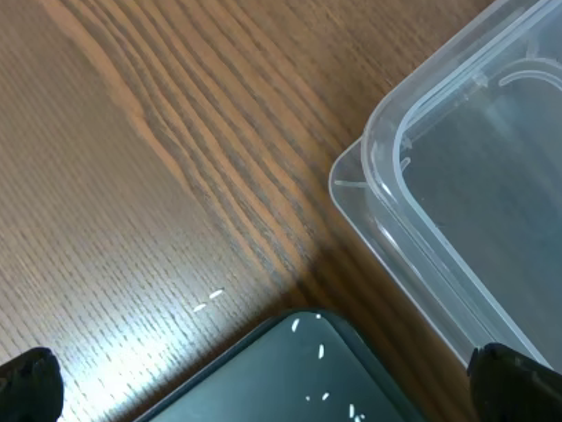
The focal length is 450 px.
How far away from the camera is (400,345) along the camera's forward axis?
22.0 centimetres

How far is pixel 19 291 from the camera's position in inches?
9.02

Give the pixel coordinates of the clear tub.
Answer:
(536, 170)

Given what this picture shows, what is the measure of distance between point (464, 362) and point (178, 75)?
0.663 feet

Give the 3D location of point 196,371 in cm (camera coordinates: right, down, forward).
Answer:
(-4.3, 8.1, 22.4)

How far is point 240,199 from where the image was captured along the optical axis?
8.93 inches

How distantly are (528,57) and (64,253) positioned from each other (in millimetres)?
255

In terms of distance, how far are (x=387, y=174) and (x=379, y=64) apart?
0.058 meters

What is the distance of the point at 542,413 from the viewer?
0.236 feet

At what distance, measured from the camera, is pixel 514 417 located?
0.254 feet

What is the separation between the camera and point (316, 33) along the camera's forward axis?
23.0 cm

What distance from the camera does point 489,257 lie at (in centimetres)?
22.0

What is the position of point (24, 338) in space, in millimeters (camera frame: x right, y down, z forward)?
(-135, 67, 228)

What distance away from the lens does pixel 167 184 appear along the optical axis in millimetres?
229

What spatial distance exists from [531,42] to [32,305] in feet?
0.939

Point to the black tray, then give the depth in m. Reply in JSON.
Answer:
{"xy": [273, 390], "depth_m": 0.218}
